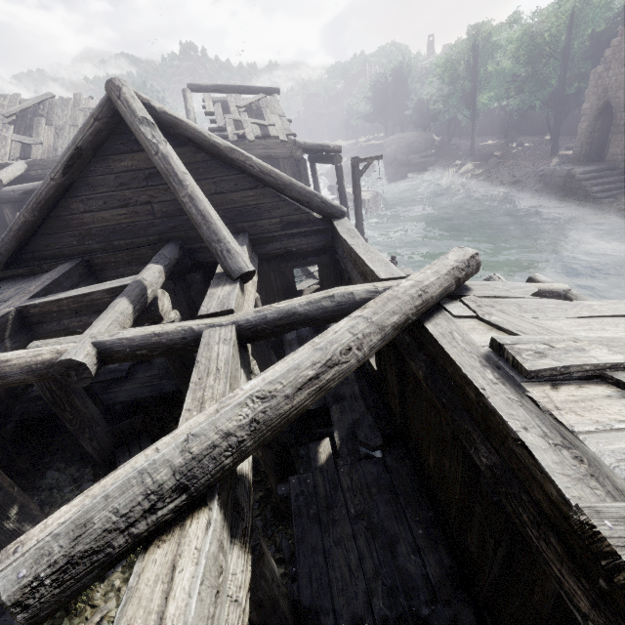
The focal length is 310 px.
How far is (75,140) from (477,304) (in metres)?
7.99

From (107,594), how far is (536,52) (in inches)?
1603

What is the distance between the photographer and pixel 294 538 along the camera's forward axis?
175 inches

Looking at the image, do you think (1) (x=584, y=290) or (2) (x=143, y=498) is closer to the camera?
(2) (x=143, y=498)

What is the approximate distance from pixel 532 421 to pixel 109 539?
9.03 ft

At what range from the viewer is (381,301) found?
310 cm

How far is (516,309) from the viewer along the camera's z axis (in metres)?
3.69

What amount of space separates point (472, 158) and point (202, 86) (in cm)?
3039

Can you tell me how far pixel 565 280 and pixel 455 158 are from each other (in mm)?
29672

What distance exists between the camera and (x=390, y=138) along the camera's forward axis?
44.9m

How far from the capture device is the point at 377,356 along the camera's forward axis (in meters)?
5.70

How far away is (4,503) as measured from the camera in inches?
185

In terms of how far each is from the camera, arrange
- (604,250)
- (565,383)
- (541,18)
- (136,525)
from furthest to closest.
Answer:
(541,18) → (604,250) → (565,383) → (136,525)

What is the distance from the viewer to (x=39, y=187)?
667 cm

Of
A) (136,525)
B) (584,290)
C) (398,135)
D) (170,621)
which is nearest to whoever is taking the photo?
(170,621)

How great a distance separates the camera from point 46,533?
161cm

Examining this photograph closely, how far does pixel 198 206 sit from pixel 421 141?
46.6 m

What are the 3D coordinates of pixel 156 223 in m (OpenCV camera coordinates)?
(-3.72, -2.13, 7.46)

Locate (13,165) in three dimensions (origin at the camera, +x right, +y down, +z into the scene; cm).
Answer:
(-1160, -570, 1211)

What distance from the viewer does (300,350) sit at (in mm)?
2635

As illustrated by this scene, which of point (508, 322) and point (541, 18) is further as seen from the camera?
point (541, 18)

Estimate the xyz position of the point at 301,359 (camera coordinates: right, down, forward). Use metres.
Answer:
(-0.09, 0.38, 2.51)

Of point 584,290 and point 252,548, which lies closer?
point 252,548
